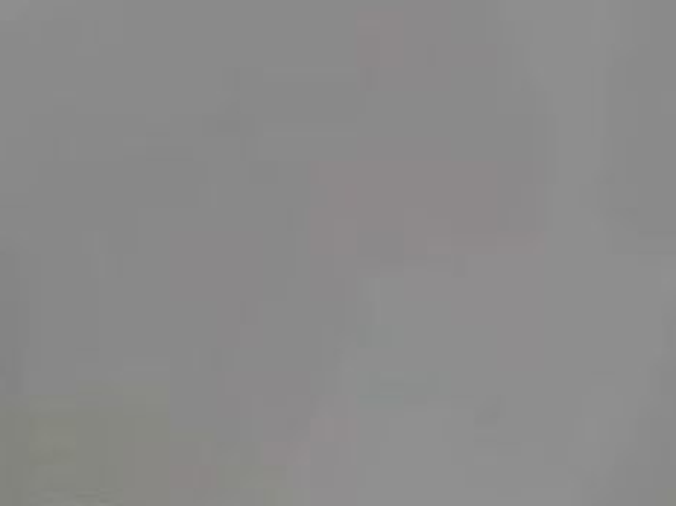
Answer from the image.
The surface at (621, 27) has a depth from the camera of 24.6in.
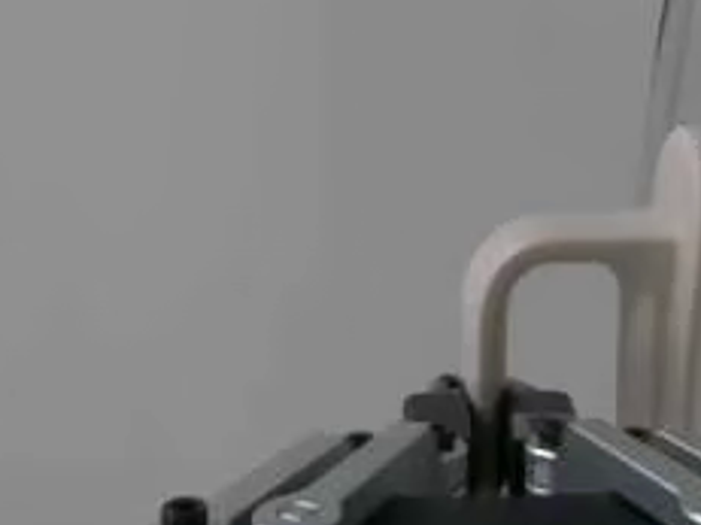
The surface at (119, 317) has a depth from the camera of 22.2in.
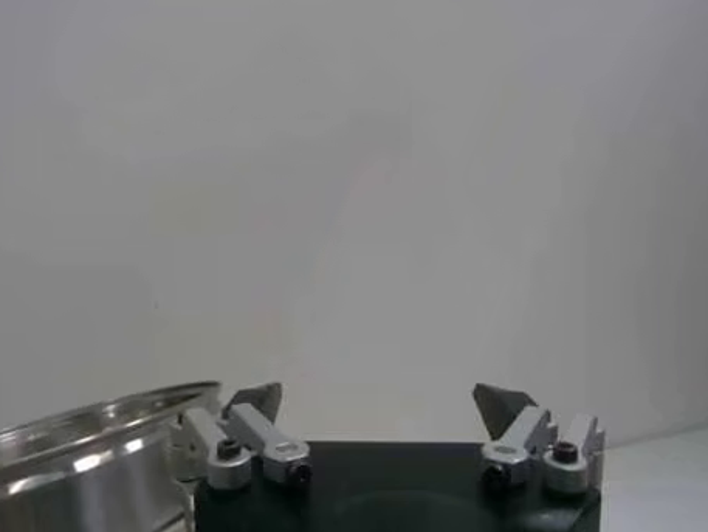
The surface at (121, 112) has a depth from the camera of 23.1in.
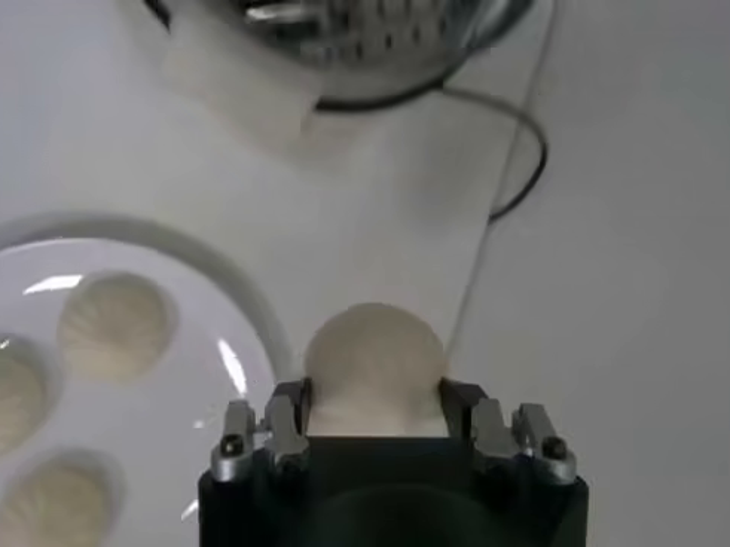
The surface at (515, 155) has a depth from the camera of 22.6in.
